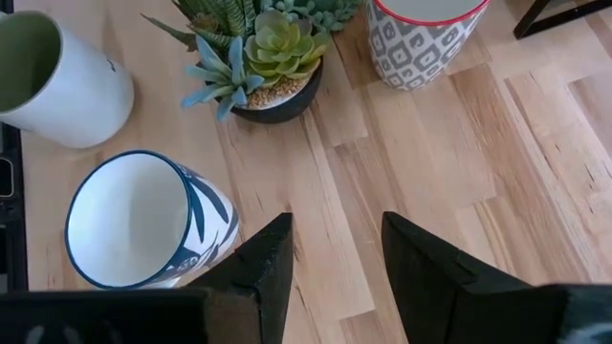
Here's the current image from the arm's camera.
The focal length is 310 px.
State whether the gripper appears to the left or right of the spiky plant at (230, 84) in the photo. Right.
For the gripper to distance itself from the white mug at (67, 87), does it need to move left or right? Right.
